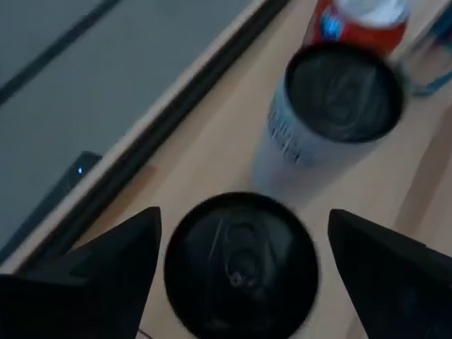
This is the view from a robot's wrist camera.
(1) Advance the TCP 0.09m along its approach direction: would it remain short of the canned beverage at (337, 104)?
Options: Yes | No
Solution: No
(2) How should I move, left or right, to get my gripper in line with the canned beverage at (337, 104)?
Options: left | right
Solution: right
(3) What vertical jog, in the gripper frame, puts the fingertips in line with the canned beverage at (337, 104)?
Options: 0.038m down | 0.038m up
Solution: 0.038m up
